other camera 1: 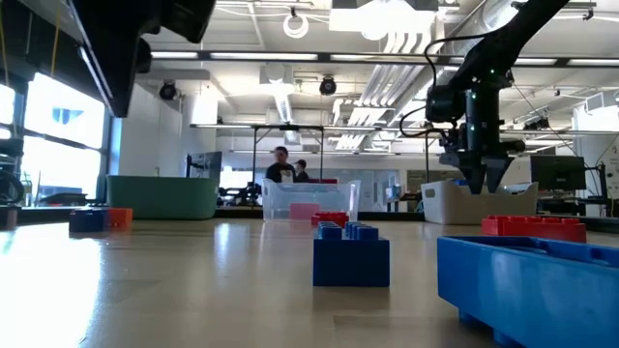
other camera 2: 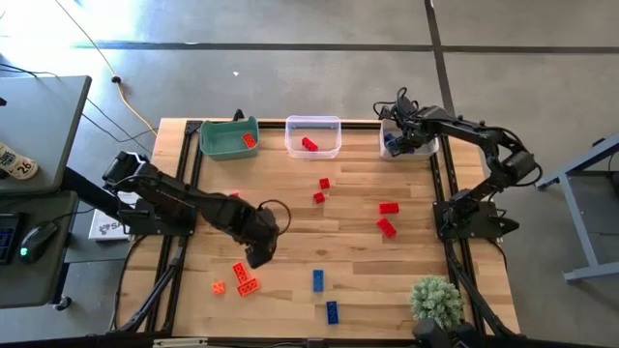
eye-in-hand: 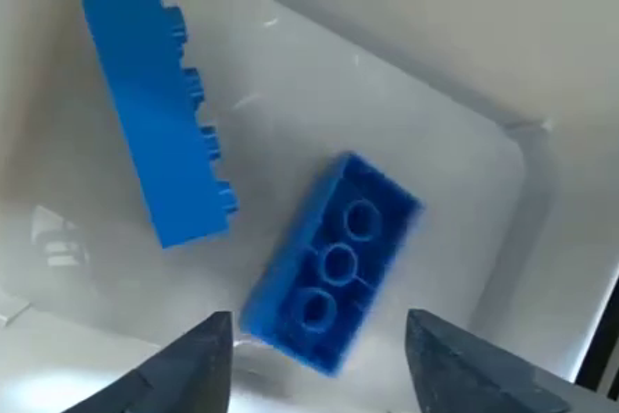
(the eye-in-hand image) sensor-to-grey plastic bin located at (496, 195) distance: 7 inches
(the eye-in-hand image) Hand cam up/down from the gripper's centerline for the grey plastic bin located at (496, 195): Up
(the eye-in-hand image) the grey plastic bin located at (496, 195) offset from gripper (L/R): Right by 3 inches
